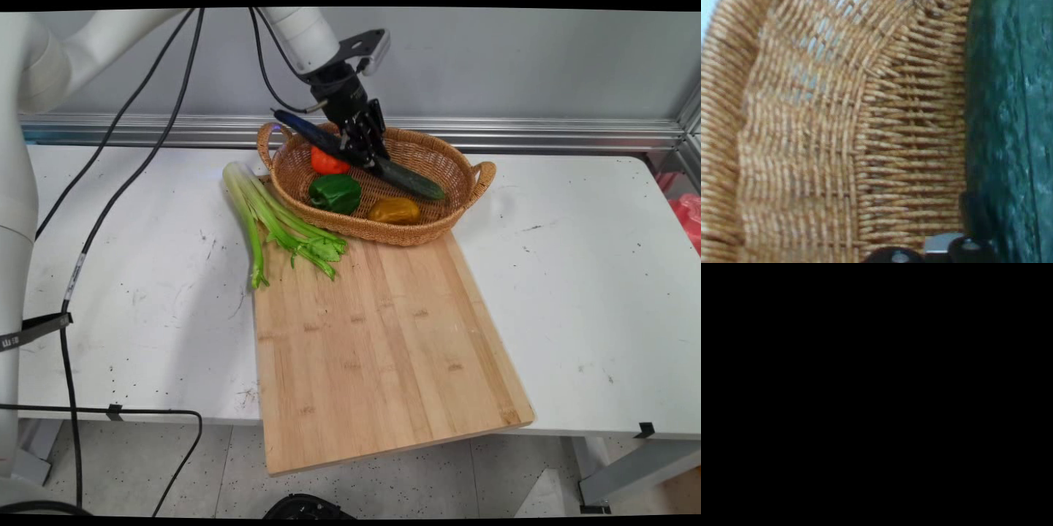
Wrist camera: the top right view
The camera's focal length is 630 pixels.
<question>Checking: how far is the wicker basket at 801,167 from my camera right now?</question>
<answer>26.5 cm</answer>
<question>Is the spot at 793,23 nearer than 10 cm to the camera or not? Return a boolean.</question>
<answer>false</answer>
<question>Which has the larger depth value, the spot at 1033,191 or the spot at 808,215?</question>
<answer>the spot at 808,215</answer>
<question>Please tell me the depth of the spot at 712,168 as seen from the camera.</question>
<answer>22.3 cm</answer>
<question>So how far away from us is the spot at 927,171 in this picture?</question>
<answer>27.8 cm</answer>
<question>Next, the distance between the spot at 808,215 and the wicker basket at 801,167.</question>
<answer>2.0 cm</answer>
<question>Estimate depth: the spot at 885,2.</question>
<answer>28.4 cm</answer>
